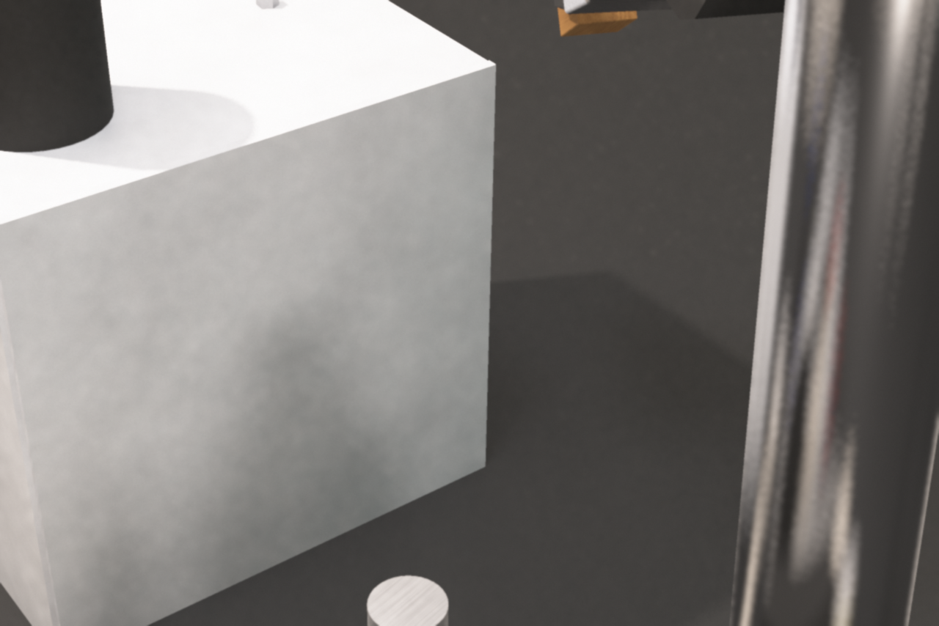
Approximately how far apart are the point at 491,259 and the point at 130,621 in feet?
1.590

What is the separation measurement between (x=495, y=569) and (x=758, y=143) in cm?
62.6

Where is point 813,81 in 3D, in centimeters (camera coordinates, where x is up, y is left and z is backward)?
(8.4, -12.4, -60.8)

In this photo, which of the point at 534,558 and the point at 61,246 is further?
the point at 534,558

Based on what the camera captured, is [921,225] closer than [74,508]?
Yes

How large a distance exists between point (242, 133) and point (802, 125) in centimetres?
39.3

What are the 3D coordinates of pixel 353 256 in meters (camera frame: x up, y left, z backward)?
(0.033, 0.069, -1.000)

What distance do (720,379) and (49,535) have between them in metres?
0.528

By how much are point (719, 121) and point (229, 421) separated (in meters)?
0.746

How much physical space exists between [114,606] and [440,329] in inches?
10.39

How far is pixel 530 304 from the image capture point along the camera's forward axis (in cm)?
133.7

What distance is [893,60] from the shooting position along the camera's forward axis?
58.8 centimetres

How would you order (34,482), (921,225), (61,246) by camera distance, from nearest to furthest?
(921,225)
(61,246)
(34,482)

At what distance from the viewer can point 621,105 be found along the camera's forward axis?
1.620 metres

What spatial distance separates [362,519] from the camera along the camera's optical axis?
111.8cm

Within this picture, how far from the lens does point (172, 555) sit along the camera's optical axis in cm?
102.6

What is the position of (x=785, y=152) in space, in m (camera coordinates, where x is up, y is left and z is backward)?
(0.060, -0.119, -0.634)

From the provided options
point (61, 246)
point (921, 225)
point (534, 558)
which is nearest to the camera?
point (921, 225)

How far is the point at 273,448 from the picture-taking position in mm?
1035

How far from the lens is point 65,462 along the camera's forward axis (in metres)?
0.940

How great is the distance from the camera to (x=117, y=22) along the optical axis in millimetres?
1038

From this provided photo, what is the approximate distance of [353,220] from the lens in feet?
3.235
